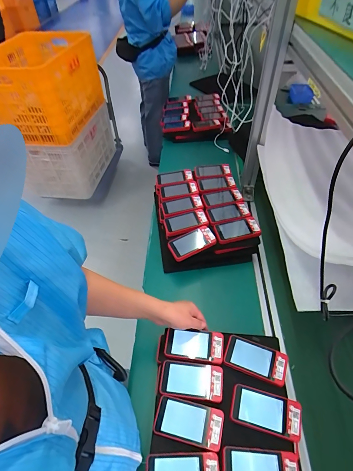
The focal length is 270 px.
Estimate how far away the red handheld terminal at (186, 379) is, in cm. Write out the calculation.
Endpoints: (158, 377), (223, 385)
Physical size ≈ 12.6 cm
Apparent size = sqrt((223 - 158)^2 + (385 - 377)^2) = 65 px
Distance from the camera = focal length * physical size / apparent size = 270 * 12.6 / 65 = 52.3 cm
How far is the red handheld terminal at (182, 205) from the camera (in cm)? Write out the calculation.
Endpoints: (161, 210), (201, 200)
Physical size ≈ 12.3 cm
Apparent size = sqrt((201 - 161)^2 + (210 - 200)^2) = 41 px
Distance from the camera = focal length * physical size / apparent size = 270 * 12.3 / 41 = 81.0 cm
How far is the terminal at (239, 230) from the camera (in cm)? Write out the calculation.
Endpoints: (215, 235), (259, 225)
Physical size ≈ 12.3 cm
Apparent size = sqrt((259 - 215)^2 + (235 - 225)^2) = 45 px
Distance from the camera = focal length * physical size / apparent size = 270 * 12.3 / 45 = 73.8 cm
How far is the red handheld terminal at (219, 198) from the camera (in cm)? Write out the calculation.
Endpoints: (202, 201), (241, 194)
Physical size ≈ 12.0 cm
Apparent size = sqrt((241 - 202)^2 + (201 - 194)^2) = 40 px
Distance from the camera = focal length * physical size / apparent size = 270 * 12.0 / 40 = 81.0 cm
